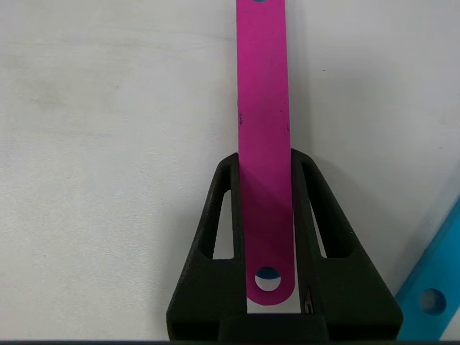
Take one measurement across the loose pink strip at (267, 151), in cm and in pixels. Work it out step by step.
True size ≈ 1.9 cm
Opposite edges: (239, 153), (290, 151)
Size in pixels = √((290 - 239)² + (153 - 151)²) = 51 px
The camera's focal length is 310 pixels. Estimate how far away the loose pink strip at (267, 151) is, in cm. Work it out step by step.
Depth = focal length · true size / size in pixels = 310 · 1.9 / 51 = 11.5 cm
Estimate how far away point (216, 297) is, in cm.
7.5
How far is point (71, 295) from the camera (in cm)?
12.2
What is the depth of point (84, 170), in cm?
12.9
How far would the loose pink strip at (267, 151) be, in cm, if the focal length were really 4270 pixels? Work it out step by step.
Depth = focal length · true size / size in pixels = 4270 · 1.9 / 51 = 159.1 cm
